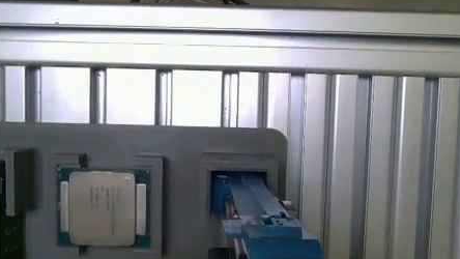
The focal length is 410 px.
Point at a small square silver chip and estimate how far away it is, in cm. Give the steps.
Location: (102, 195)
Opposite edges: (102, 171), (102, 246)
Size in pixels = 246 - 171 = 75 px
Real size ≈ 4.2 cm
Depth = focal length * real size / size in pixels = 410 * 4.2 / 75 = 23.0 cm
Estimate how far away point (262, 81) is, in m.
0.245
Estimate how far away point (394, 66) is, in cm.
24.4
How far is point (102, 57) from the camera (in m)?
0.244
